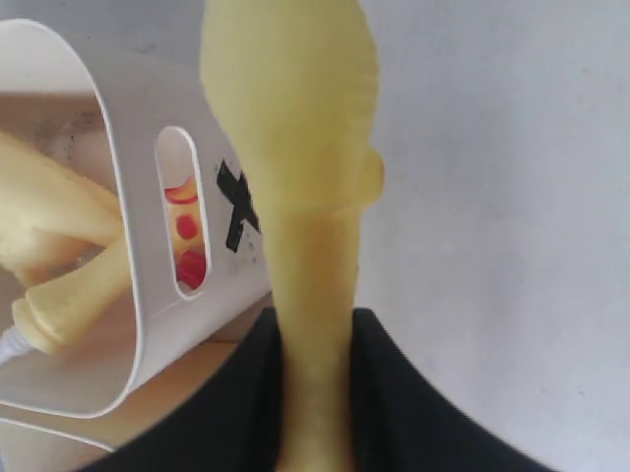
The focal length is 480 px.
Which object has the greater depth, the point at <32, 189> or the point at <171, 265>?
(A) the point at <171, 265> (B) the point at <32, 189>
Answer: B
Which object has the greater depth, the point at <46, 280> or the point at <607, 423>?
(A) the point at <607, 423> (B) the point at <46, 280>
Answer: B
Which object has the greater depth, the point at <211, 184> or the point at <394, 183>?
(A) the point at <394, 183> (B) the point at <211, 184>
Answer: A
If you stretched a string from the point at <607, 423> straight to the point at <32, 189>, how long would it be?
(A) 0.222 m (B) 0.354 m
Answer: B
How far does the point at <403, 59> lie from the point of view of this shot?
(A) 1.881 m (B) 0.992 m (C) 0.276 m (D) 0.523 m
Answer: C
